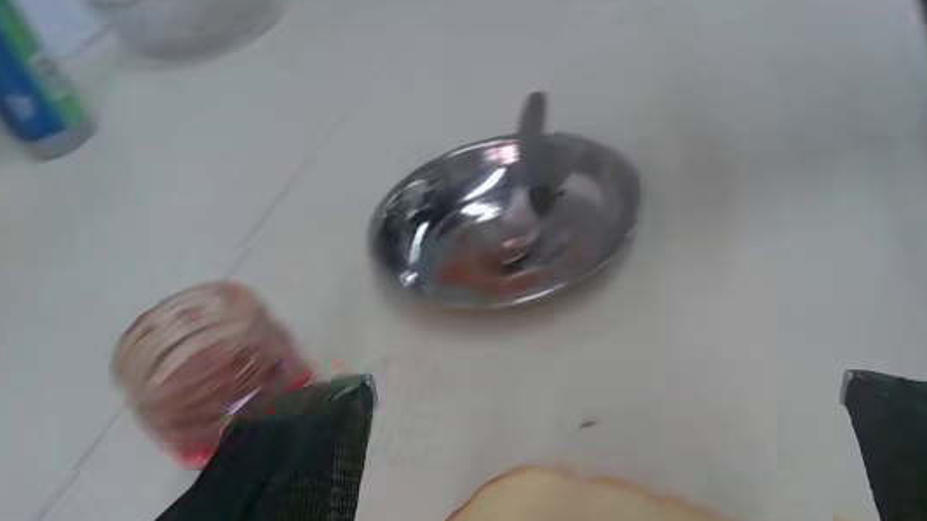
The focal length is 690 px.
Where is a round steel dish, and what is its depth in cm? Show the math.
Pixel: (471, 236)
Endpoints: (370, 244), (638, 199)
Size in pixels = sqrt((638 - 370)^2 + (244 - 199)^2) = 272 px
Physical size ≈ 14.1 cm
Depth = focal length * physical size / size in pixels = 690 * 14.1 / 272 = 35.8 cm
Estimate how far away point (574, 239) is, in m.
0.362
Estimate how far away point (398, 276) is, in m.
0.349
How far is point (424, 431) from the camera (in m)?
0.301
